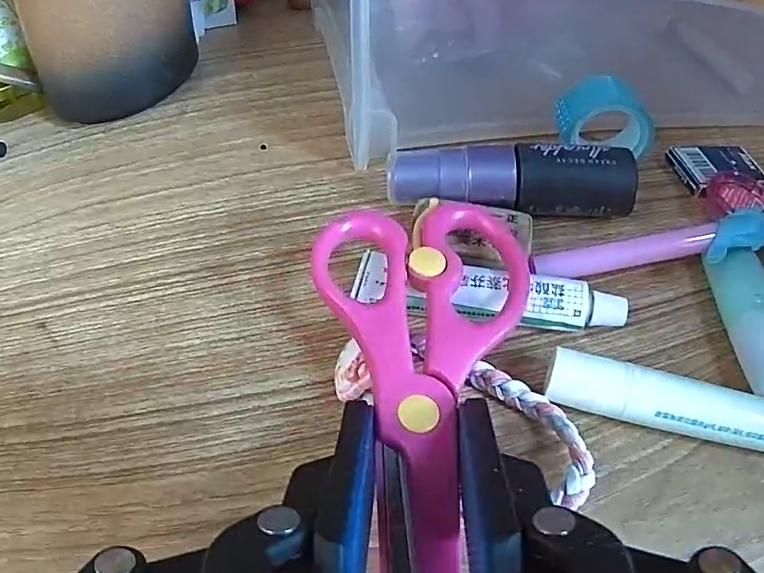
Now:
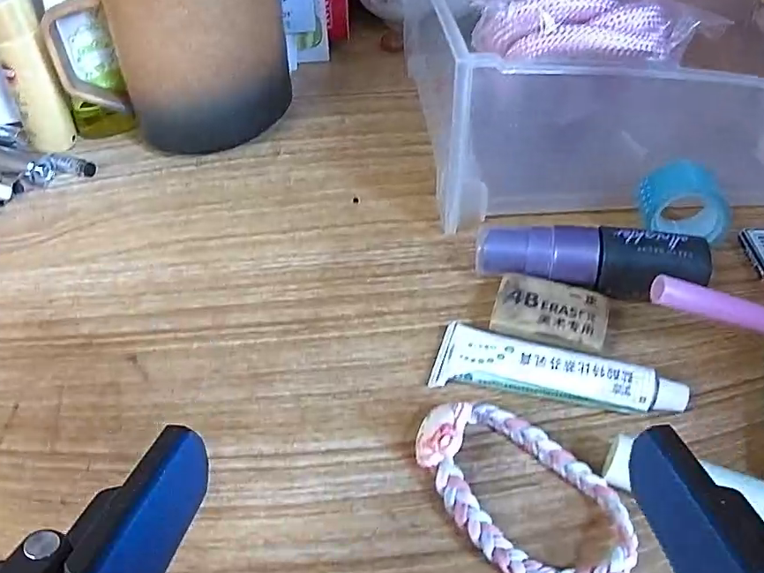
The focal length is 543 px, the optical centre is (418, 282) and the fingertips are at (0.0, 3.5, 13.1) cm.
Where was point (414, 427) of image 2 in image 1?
[332, 362]
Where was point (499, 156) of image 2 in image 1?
[405, 83]
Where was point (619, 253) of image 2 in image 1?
[538, 167]
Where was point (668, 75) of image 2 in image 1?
out of view
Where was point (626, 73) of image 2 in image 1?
out of view
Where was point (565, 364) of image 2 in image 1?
[489, 281]
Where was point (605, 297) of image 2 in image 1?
[528, 216]
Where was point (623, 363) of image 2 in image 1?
[552, 277]
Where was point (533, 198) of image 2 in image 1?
[447, 128]
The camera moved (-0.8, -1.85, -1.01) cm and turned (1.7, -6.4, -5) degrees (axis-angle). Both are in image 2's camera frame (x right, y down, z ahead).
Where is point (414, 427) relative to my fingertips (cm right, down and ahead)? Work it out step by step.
Same point in image 1: (332, 362)
Lens distortion: small
Corrected for the turn = (332, 362) rotated by (-1.7, 6.4, 5) degrees = (386, 372)
Disparity in y = 372 - 427 = -55 px
Pixels from centre = 372 - 282 = 90 px
Depth = (focal length · move down - pixels from centre · move ahead) / disparity = (543 · (-1.85) - 90 · (-1.01)) / (-55) = (-1004.55 - (-90.9)) / (-55) = -913.65 / (-55) = 16.6 cm
Right of the camera = (x - centre x) · depth / focal length = (414 - 418) · 16.6 / 543 = -0.1 cm
Down from the camera = (y - centre y) · depth / focal length = (427 - 282) · 16.6 / 543 = 4.4 cm
Offset = (right, down, depth) - fingertips = (-0.1, 4.4, 16.6) - (0.0, 3.5, 13.1) = (-0.1, 0.9, 3.5) cm
Between the fingers? no
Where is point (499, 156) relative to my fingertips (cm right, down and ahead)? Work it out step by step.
Same point in image 1: (405, 83)
Lens distortion: too large to triangulate
Estimated depth ≈ 19.6 cm
Right of the camera ≈ 3.0 cm
Down from the camera ≈ -4.7 cm
Offset = (right, down, depth) - fingertips = (3.0, -4.7, 19.6) - (0.0, 3.5, 13.1) = (3.0, -8.2, 6.5) cm
Between the fingers? no
